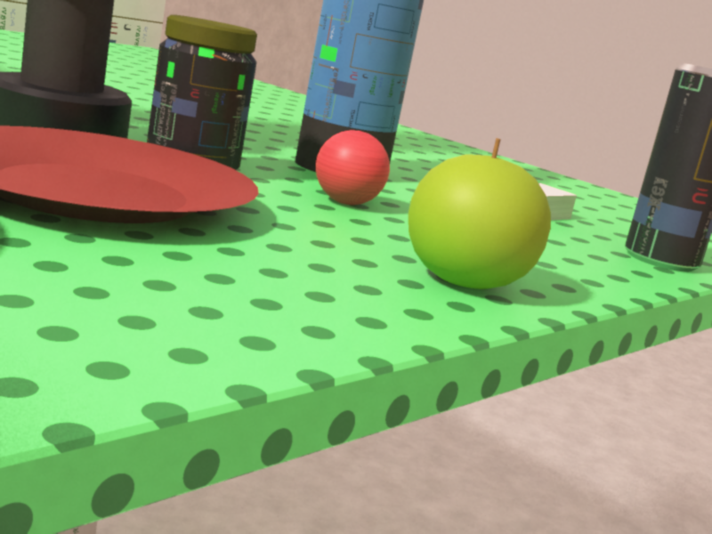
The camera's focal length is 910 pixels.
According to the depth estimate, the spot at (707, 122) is 59.1 cm from the camera.
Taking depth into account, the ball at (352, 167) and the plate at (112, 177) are 15.1 cm apart.
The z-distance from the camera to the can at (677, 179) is 60.4 cm.
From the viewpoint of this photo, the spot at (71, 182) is 51.6 cm away.
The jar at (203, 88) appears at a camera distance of 59.3 cm.
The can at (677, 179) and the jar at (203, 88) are 31.7 cm apart.
